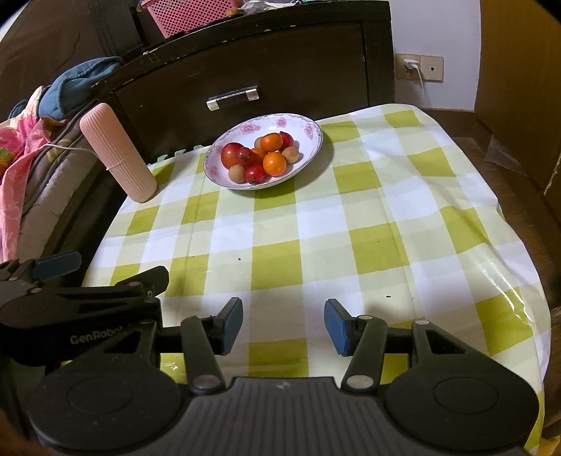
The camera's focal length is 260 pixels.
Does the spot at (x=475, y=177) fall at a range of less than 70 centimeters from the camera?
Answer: Yes
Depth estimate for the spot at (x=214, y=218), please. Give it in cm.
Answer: Its depth is about 35.7 centimeters.
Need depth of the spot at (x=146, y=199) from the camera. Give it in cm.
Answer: I'd say 41.8 centimeters.
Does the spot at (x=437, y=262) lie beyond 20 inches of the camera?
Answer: No
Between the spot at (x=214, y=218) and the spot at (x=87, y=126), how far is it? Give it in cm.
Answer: I'd say 25.0 centimeters.
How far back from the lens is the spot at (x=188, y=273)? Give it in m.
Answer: The spot at (x=188, y=273) sits about 0.311 meters away.
